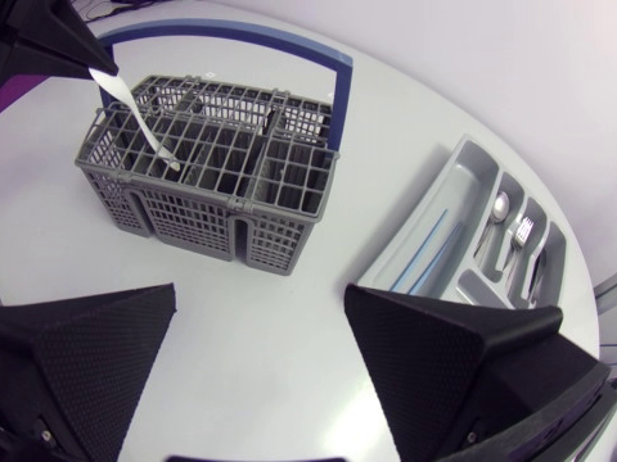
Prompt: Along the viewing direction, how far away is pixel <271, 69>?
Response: 51.5cm

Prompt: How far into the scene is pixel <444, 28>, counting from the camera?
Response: 49.8cm

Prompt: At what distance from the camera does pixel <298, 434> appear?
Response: 22.9cm

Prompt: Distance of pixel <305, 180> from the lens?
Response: 21.1cm

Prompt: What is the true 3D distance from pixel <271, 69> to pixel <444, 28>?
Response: 41.8cm

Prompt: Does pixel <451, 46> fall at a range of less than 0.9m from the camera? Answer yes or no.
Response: yes

